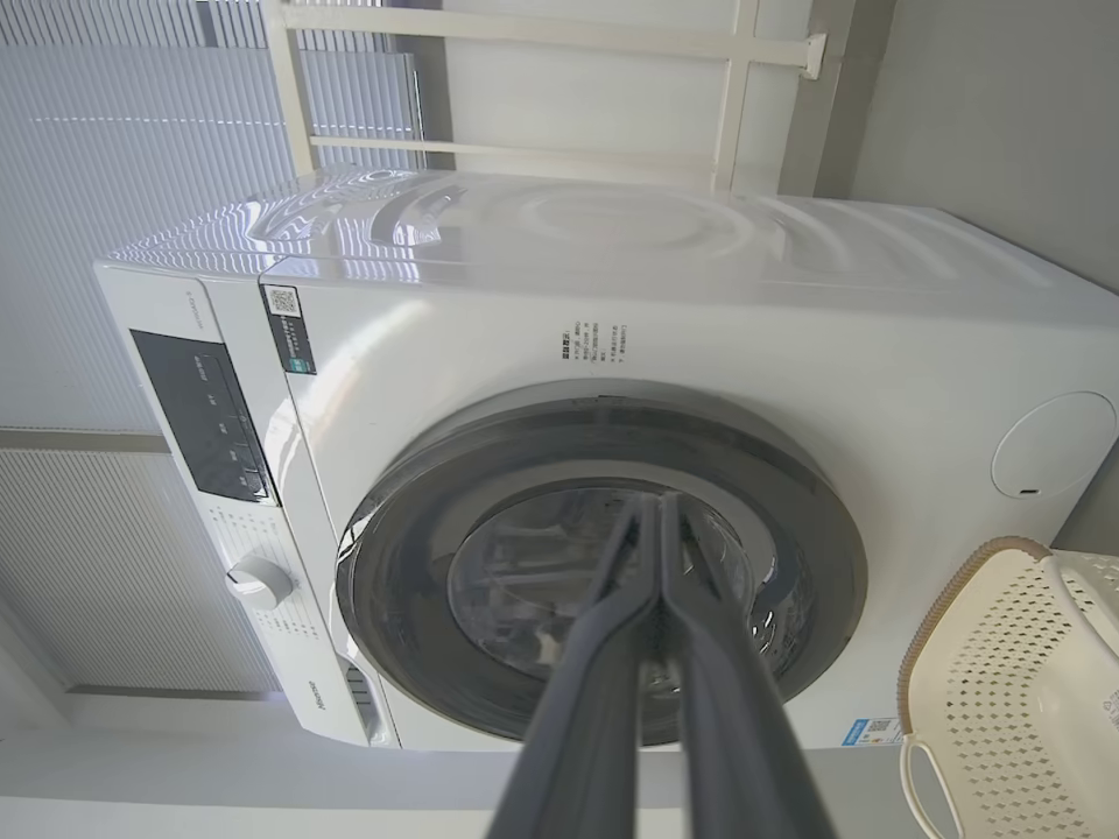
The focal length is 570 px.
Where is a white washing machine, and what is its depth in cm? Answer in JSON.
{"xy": [458, 353], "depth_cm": 36.3}
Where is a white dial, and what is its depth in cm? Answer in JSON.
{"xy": [261, 584], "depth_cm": 45.1}
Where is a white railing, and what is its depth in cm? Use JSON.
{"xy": [738, 48], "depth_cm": 94.6}
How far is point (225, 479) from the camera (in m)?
0.42
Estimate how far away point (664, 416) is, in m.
0.36
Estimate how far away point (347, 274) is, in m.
0.35
